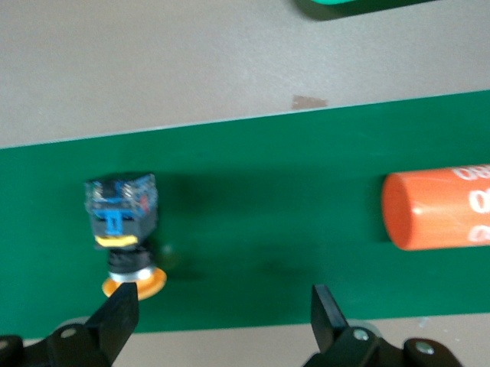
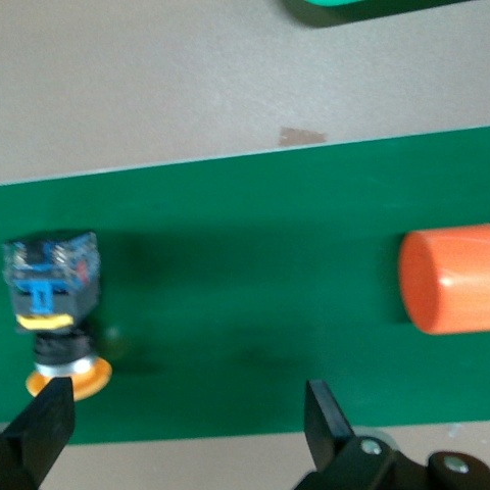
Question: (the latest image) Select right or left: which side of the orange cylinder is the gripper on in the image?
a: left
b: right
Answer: a: left

